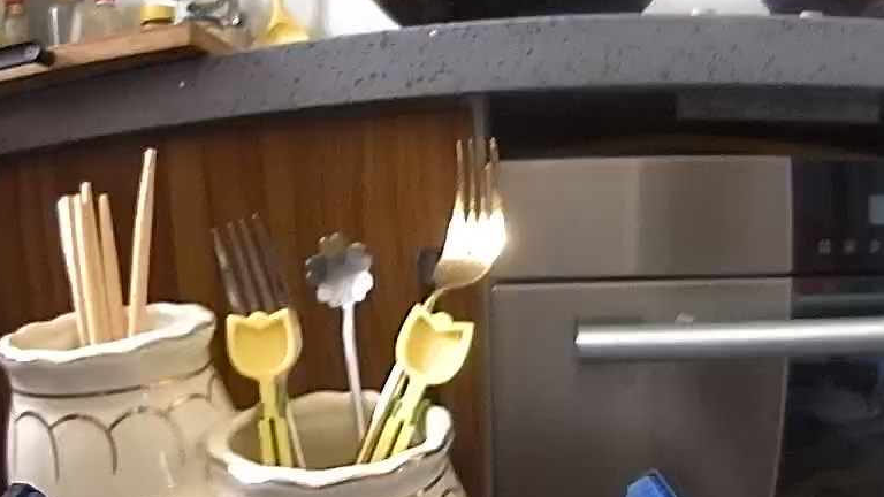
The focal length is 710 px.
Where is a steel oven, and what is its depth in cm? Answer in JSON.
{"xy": [883, 351], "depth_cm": 33.7}
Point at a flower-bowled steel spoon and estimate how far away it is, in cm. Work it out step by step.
Location: (340, 273)
Opposite edges: (335, 233), (358, 444)
Span in pixels = √((358 - 335)² + (444 - 233)²) = 212 px
Actual span ≈ 8.5 cm
Distance from the camera = focal length × actual span / span in pixels = 710 × 8.5 / 212 = 28.5 cm
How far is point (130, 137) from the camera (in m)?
0.494
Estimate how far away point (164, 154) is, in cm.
49.1
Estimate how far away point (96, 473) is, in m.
0.215
